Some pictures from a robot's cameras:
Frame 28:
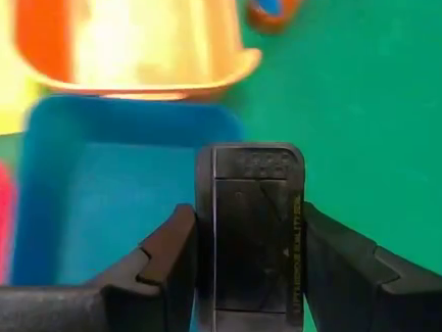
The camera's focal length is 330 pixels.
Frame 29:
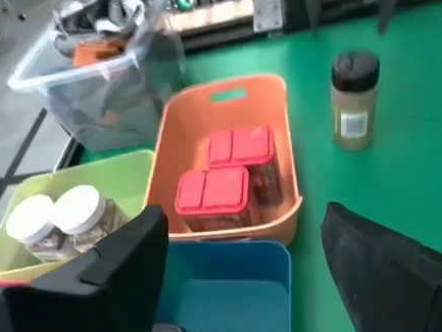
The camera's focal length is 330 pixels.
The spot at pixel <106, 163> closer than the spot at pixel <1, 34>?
yes
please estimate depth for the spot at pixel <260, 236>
about 28.2 centimeters
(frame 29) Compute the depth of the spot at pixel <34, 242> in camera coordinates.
about 30.3 centimeters
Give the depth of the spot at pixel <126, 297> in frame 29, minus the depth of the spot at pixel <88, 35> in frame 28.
-20.6 centimeters
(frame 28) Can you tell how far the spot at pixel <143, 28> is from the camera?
about 28.8 centimeters
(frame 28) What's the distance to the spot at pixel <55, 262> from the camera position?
about 22.7 centimeters
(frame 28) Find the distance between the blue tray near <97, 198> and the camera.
about 24.7 centimeters
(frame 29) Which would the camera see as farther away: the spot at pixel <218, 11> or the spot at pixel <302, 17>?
the spot at pixel <218, 11>
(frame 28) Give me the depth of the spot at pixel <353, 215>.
about 29.1 centimeters
